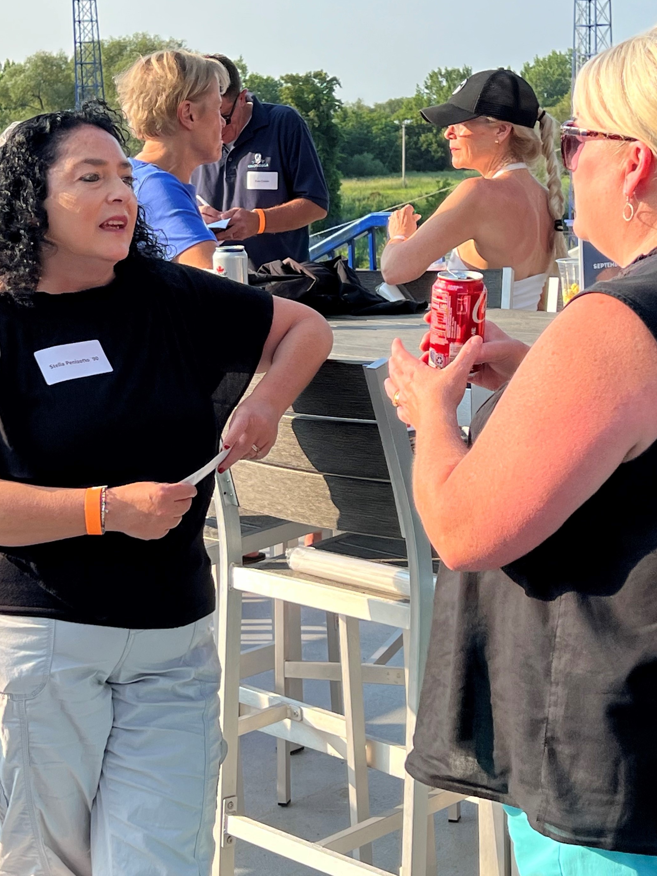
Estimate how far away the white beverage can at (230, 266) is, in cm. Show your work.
Endpoints: (238, 244), (238, 282)
Actual size: about 9.3 cm
Size in pixels = 282 - 244 = 38 px
Focal length: about 1110 px
Distance = focal length * actual size / size in pixels = 1110 * 9.3 / 38 = 271.7 cm
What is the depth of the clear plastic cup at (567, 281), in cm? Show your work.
Endpoints: (558, 258), (565, 305)
Actual size: about 12.6 cm
Size in pixels = sqrt((565 - 558)^2 + (305 - 258)^2) = 48 px
Distance = focal length * actual size / size in pixels = 1110 * 12.6 / 48 = 291.4 cm
